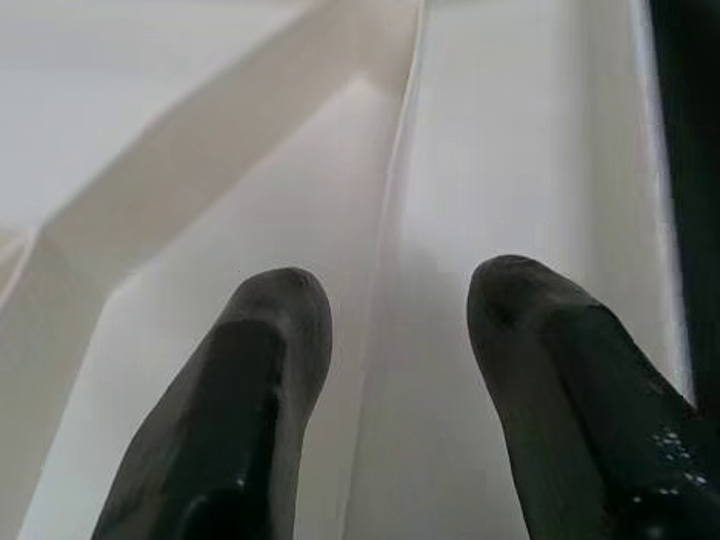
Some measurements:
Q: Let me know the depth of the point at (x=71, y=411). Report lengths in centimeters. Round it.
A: 12 centimetres, roughly.
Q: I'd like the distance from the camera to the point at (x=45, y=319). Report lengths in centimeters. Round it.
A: Around 12 centimetres.
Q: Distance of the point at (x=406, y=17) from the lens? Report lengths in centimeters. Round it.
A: Depth: 16 centimetres.
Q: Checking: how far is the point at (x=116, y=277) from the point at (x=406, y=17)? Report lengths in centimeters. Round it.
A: It comes to 10 centimetres.
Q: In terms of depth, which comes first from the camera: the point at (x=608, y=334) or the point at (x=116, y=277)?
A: The nearer one is the point at (x=608, y=334).
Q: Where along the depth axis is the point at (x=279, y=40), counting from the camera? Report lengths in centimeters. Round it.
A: Close to 15 centimetres.
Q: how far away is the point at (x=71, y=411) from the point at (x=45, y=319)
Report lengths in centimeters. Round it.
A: That's roughly 2 centimetres.
